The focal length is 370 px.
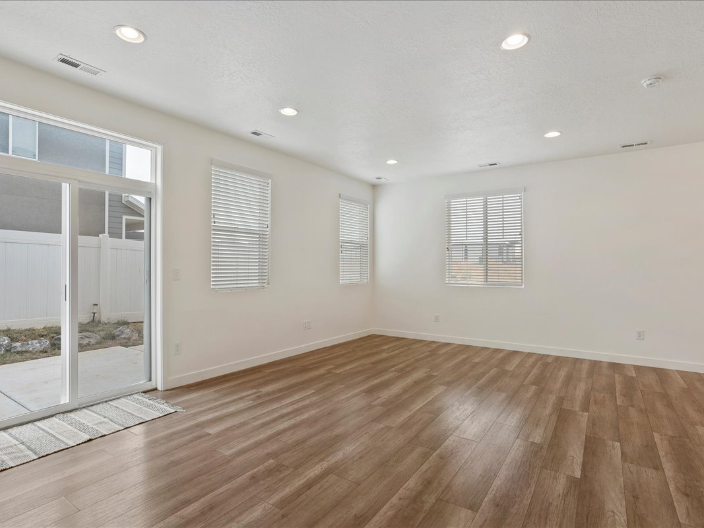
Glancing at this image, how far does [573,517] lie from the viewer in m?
1.89

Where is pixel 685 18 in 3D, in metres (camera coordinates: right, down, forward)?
(2.04, -1.51, 2.30)

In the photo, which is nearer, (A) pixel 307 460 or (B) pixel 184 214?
(A) pixel 307 460

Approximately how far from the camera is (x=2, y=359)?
289 centimetres

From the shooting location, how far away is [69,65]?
2.82m

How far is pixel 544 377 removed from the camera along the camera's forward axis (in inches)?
168

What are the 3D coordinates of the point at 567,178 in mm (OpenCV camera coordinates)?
(3079, -1223, 5353)

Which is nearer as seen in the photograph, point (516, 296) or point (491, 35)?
point (491, 35)

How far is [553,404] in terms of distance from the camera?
344cm

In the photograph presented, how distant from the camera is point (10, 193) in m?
2.93

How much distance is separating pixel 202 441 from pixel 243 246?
2.45 meters

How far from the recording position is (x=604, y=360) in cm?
509

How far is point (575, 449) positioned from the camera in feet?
8.51

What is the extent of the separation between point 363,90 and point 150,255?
2655 millimetres

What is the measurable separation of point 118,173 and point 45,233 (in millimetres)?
815

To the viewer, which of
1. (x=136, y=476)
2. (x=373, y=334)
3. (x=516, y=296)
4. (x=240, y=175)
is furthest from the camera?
(x=373, y=334)

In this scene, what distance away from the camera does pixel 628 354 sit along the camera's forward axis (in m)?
4.95

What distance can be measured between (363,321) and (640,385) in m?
4.03

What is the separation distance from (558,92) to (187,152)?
12.0ft

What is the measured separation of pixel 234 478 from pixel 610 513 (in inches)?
80.5

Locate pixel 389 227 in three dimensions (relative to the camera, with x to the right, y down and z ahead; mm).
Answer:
(699, -682, 6927)

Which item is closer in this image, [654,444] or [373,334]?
[654,444]

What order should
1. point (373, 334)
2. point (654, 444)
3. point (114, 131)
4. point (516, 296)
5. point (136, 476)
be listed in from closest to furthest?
point (136, 476) < point (654, 444) < point (114, 131) < point (516, 296) < point (373, 334)
